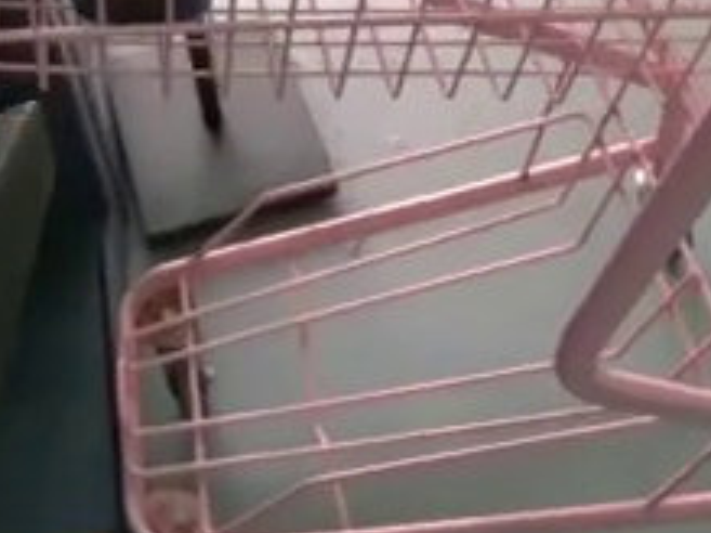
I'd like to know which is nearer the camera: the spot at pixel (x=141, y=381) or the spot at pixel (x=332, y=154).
The spot at pixel (x=141, y=381)
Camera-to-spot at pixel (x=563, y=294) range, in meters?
1.147 m
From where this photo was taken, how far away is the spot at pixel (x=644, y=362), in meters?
1.083 m
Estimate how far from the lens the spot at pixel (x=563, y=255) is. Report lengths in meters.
1.158 m
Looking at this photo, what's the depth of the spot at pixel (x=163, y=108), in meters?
1.241 m
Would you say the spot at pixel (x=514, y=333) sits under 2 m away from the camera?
Yes
